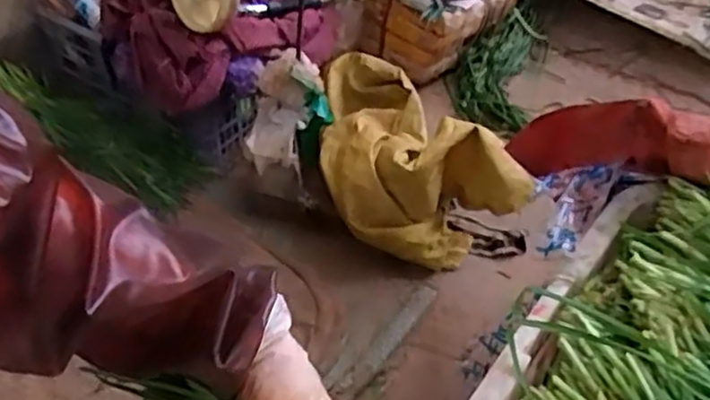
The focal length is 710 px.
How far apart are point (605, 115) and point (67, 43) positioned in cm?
101.1

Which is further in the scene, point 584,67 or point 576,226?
point 584,67

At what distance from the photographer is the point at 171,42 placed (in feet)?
3.719

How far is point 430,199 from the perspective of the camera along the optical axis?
1.075m

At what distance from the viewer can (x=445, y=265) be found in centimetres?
116.8

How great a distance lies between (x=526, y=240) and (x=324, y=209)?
13.92 inches

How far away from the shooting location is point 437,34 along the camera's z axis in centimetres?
147.7

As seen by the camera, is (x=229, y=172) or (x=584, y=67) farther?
(x=584, y=67)

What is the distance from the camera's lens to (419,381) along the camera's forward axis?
3.311ft

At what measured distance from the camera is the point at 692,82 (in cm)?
157.4

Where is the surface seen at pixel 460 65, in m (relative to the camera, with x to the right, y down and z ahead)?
(0.234, -0.298, 1.588)

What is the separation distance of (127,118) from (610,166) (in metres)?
0.937

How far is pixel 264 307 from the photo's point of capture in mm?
419

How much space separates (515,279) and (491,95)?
0.482 m

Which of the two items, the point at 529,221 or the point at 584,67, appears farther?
the point at 584,67

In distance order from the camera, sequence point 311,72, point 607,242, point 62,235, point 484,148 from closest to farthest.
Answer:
point 62,235
point 607,242
point 484,148
point 311,72

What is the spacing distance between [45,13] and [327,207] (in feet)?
2.104

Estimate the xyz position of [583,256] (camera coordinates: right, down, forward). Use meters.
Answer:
(0.212, 0.052, 0.665)

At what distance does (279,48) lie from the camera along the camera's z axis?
3.914 ft

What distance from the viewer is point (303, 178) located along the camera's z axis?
124.6 centimetres

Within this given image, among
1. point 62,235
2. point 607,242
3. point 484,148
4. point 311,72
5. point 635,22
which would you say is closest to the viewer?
point 62,235

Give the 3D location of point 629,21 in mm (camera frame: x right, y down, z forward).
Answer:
(635, -414, 1653)

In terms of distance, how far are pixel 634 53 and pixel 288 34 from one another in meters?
0.872
